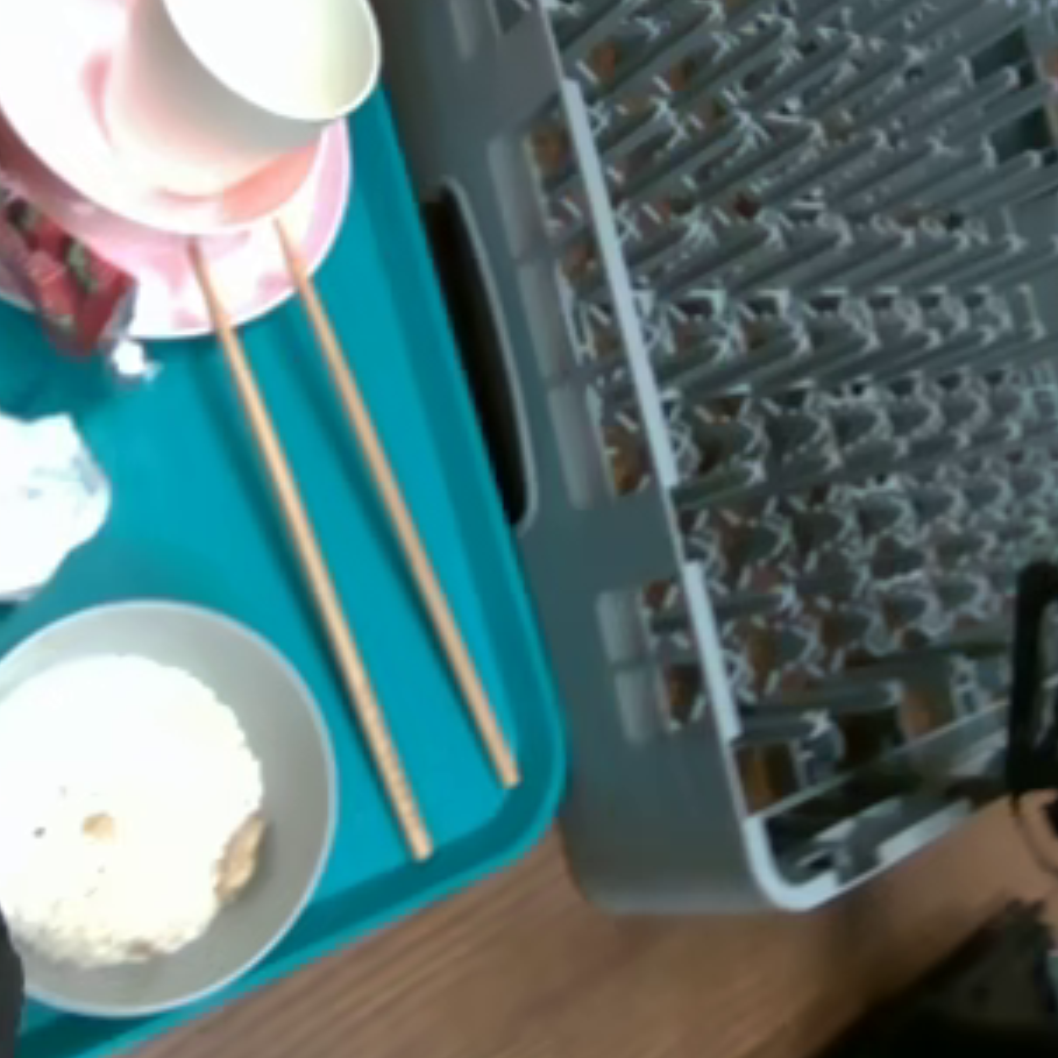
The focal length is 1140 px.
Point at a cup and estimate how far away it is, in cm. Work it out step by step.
Position in the image: (246, 64)
Edges: (113, 59), (378, 59)
Apparent size = 378 - 113 = 265 px
Actual size ≈ 8.6 cm
Distance = focal length × actual size / apparent size = 1140 × 8.6 / 265 = 37.0 cm
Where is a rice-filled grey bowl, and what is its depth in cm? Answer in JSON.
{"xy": [165, 633], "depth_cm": 37.4}
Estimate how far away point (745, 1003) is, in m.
0.53
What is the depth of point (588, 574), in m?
0.45
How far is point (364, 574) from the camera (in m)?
0.45
